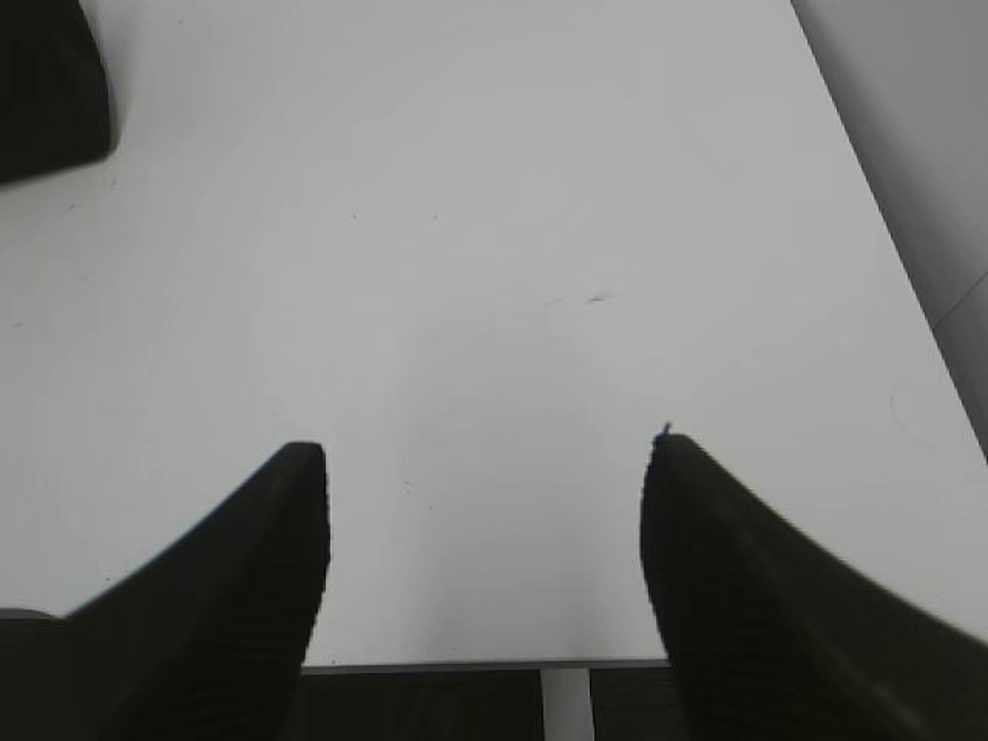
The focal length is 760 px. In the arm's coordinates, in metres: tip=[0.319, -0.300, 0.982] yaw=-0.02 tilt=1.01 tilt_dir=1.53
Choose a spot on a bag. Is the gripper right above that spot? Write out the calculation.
Bag: pixel (47, 85)
Spot straight below the gripper: (463, 699)
Error right in the image ≈ -0.221 m
Error up in the image ≈ 0.293 m
Image right, in the arm's axes = (cos(yaw), sin(yaw)) = (cos(-0.02), sin(-0.02)) = (1.000, -0.020)
Image up, in the arm's axes = (-sin(yaw), cos(yaw)) = (0.020, 1.000)
Move = error right × image right + error up × image up = -0.221 × (1.000, -0.020) + 0.293 × (0.020, 1.000) = (-0.215, 0.297) m
New position = tip + move = (0.319, -0.300) + (-0.215, 0.297) = (0.104, -0.003) m
Length of the move = √((-0.215)² + 0.297²) = 0.367 m
Lined up (within 0.02 m)? 0.367 ≥ 0.02, so no
